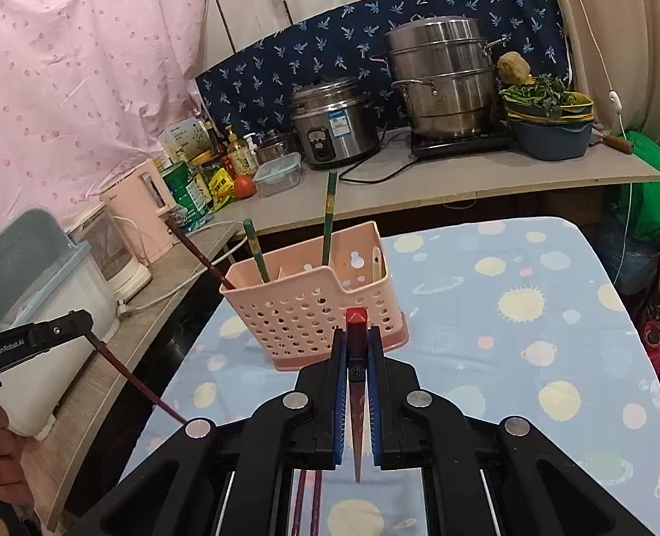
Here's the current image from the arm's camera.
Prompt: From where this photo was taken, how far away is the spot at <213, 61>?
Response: About 44.5 inches.

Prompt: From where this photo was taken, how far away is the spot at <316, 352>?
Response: About 15.1 inches.

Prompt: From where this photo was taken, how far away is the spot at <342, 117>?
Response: About 32.9 inches.

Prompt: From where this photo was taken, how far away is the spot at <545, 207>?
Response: About 25.4 inches.

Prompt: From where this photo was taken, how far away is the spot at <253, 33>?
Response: About 40.4 inches.

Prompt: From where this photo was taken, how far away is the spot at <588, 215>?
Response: About 24.2 inches.

